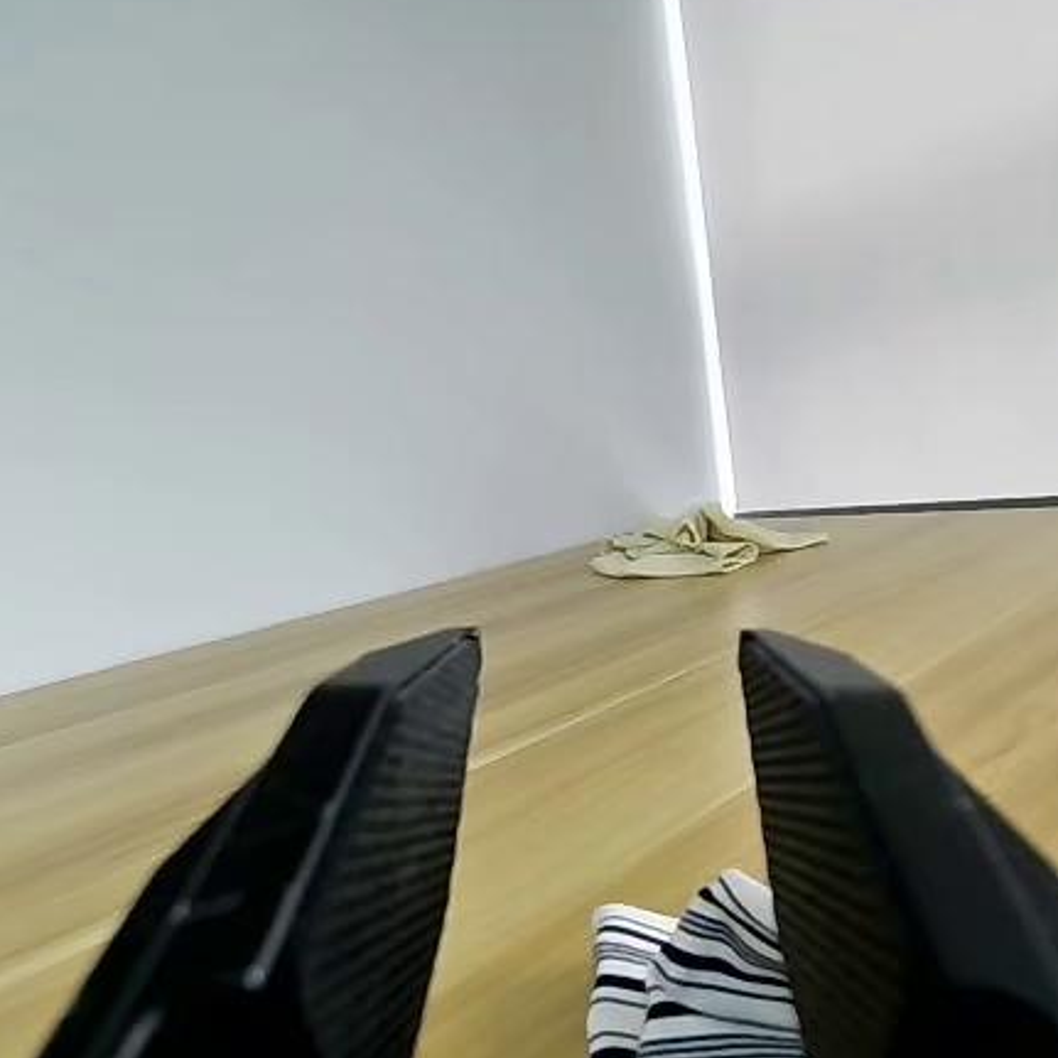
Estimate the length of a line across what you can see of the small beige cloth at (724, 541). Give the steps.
True size ≈ 23.4 cm
Opposite edges: (610, 541), (826, 541)
Size in pixels = 826 - 610 = 216 px
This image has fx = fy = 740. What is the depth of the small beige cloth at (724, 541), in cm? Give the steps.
Distance = focal length · true size / size in pixels = 740 · 23.4 / 216 = 80.2 cm
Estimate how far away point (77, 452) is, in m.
0.598
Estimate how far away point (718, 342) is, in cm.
101.5
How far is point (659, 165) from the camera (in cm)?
94.7
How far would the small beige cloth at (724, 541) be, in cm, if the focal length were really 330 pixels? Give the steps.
Distance = focal length · true size / size in pixels = 330 · 23.4 / 216 = 35.7 cm
